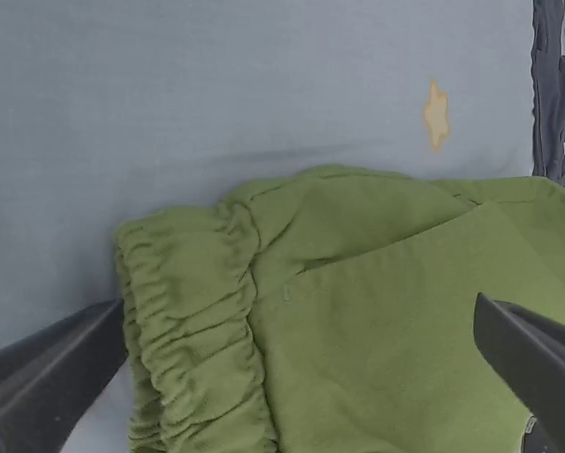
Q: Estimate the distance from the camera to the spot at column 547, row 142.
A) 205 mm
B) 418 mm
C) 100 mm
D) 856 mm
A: B
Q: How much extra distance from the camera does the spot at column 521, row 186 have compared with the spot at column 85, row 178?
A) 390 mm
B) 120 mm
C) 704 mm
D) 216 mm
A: B
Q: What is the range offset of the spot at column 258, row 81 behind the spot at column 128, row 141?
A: 21 mm.
